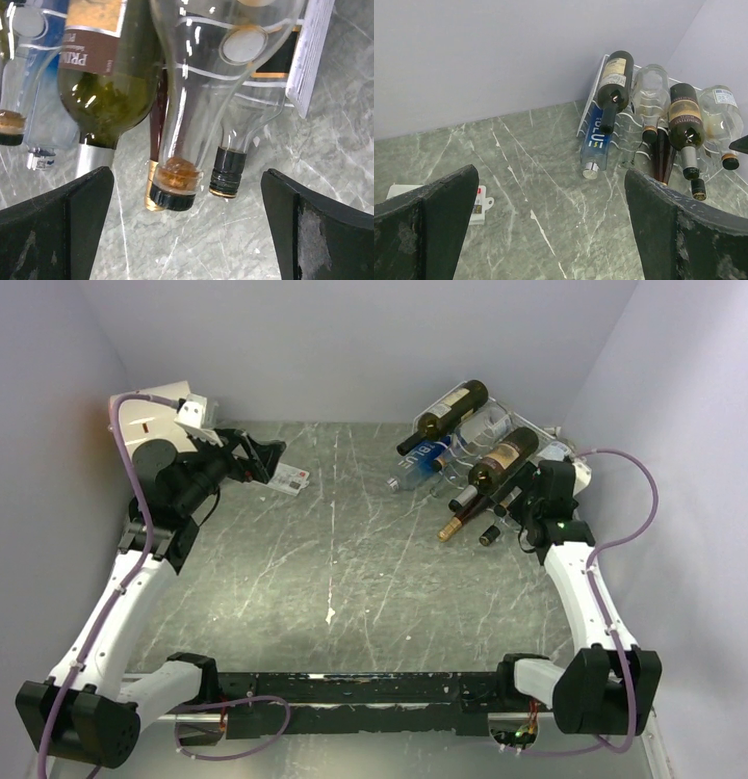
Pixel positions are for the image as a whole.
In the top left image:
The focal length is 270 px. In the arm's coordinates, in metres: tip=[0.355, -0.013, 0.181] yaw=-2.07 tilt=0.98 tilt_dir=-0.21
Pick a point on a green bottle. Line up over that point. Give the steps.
Green bottle: pixel (105, 98)
Where the gripper would land: (197, 173)
Gap right in the picture ≈ -0.067 m
Gap up in the picture ≈ 0.050 m
Picture right, in the arm's axes = (cos(yaw), sin(yaw)) = (cos(-2.07), sin(-2.07)) = (-0.479, -0.878)
Picture up, in the arm's axes = (-sin(yaw), cos(yaw)) = (0.878, -0.479)
Move = gap right × picture right + gap up × picture up = -0.067 × (-0.479, -0.878) + 0.050 × (0.878, -0.479) = (0.076, 0.035) m
Goal = tip + move = (0.355, -0.013) + (0.076, 0.035) = (0.431, 0.022) m
Length of the move = √(0.076² + 0.035²) = 0.084 m
Already lined up (within 0.02 m)? 0.084 ≥ 0.02, so no
